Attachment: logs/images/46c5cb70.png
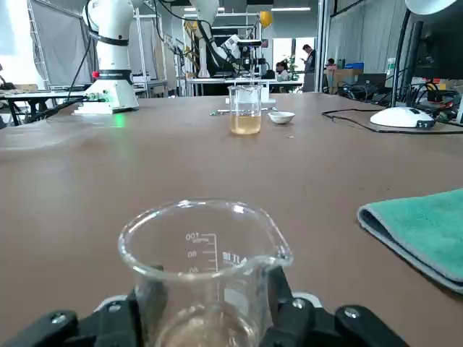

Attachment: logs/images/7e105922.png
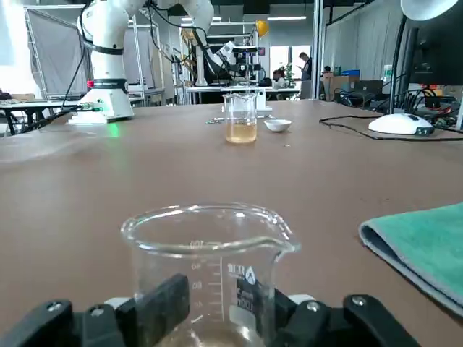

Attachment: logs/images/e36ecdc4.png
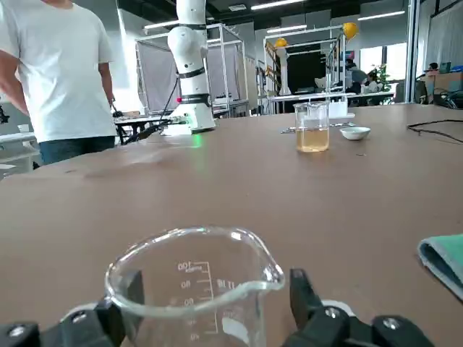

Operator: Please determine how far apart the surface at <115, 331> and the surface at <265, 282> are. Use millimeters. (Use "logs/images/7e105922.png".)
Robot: 54mm
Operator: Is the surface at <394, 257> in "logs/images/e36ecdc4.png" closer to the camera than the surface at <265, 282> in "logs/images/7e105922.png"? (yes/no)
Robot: no
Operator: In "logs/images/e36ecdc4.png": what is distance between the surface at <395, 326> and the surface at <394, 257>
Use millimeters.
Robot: 142mm
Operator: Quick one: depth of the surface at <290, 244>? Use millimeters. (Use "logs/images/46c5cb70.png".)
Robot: 222mm
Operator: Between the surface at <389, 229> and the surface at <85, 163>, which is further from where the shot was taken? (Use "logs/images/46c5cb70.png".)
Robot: the surface at <85, 163>
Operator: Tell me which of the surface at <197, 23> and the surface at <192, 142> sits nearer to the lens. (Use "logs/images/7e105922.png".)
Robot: the surface at <192, 142>
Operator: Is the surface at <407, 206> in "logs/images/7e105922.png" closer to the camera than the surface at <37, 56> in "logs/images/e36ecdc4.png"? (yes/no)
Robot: yes
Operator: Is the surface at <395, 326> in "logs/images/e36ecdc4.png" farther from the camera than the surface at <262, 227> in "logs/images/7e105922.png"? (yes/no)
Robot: no
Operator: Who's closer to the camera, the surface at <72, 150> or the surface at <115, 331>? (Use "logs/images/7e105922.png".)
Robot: the surface at <115, 331>
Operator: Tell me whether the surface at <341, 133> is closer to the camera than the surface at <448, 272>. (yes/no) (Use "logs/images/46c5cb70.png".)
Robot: no
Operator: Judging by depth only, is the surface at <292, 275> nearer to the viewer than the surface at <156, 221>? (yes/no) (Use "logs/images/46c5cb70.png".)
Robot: no
